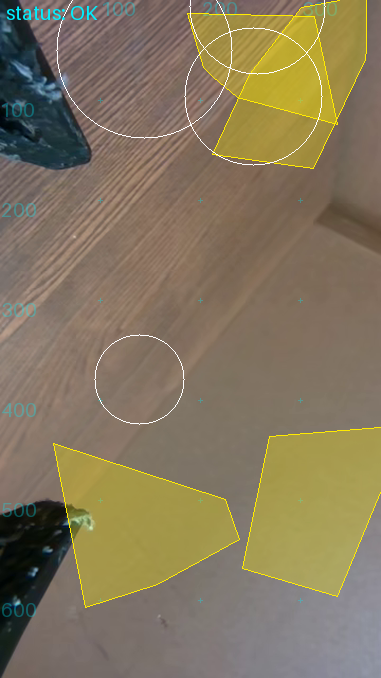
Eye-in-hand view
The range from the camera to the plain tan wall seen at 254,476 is 0.56 meters.
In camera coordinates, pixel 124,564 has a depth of 0.57 meters.
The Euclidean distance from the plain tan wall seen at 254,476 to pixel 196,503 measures 0.11 meters.
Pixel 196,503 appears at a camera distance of 0.57 meters.
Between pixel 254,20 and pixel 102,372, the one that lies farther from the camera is pixel 102,372.
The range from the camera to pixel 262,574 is 0.51 meters.
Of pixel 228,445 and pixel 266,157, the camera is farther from pixel 228,445.
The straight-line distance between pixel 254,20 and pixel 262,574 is 0.68 meters.
